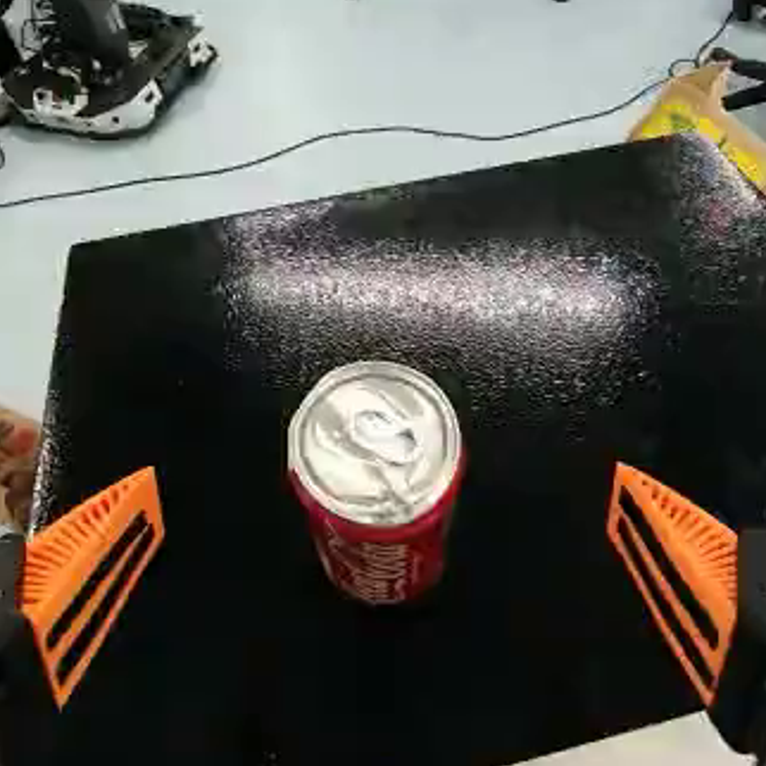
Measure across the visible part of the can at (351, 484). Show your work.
Real size ≈ 5.2 cm
Edge pixels: (291, 484), (460, 484)
Size in the image = 460 - 291 = 169 px
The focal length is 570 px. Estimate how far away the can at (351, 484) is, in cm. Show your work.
Depth = focal length · real size / size in the image = 570 · 5.2 / 169 = 17.5 cm
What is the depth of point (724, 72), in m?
1.40
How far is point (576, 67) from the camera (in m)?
2.02
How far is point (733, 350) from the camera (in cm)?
31.3
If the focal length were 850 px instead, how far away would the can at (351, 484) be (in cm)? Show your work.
Depth = focal length · real size / size in the image = 850 · 5.2 / 169 = 26.2 cm
